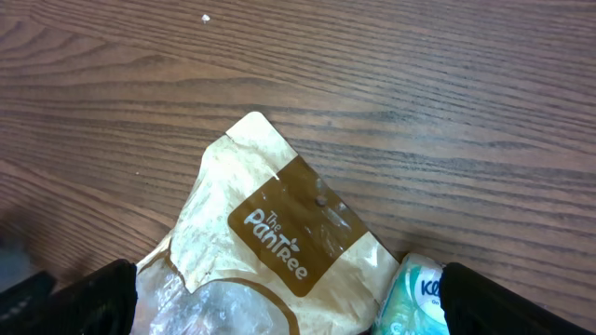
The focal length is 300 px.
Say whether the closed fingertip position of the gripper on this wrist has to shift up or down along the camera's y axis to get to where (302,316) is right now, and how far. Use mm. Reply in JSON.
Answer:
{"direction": "down", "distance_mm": 56}

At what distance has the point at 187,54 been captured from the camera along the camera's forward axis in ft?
0.748

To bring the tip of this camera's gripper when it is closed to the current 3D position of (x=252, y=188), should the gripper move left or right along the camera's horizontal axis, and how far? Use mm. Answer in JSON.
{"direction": "left", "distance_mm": 27}

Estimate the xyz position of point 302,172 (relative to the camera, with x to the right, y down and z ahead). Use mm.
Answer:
(5, 4, 205)

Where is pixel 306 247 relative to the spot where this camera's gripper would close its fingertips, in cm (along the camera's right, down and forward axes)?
(0.8, 1.6, 9.6)

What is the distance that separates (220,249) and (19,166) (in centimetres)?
22.0

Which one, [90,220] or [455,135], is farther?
[90,220]

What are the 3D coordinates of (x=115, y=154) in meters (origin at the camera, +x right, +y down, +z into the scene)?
(-0.145, -0.010, 0.243)

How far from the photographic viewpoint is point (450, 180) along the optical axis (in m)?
0.189

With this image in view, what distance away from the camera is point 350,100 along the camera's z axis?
0.202 m

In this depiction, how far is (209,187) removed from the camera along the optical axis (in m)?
0.195

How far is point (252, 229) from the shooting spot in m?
0.187

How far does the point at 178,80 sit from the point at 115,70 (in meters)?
0.058

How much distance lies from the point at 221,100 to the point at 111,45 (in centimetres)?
10.9

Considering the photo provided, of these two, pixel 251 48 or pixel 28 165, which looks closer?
pixel 251 48

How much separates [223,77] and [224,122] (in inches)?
1.30

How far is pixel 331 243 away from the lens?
0.197 m

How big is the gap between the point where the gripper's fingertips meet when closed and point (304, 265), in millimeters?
97

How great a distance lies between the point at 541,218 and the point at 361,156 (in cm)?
11.2

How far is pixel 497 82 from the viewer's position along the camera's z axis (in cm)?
18.3

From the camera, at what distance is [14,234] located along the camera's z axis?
267mm

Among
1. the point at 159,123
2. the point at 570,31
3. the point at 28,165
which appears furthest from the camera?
the point at 28,165

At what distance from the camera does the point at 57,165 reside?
0.840 feet

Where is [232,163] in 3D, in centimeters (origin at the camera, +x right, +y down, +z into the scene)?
(-4.1, -0.2, 19.7)

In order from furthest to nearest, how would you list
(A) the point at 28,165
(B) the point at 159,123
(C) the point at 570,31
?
(A) the point at 28,165 → (B) the point at 159,123 → (C) the point at 570,31

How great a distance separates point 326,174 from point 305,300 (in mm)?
81

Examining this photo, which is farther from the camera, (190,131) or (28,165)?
(28,165)
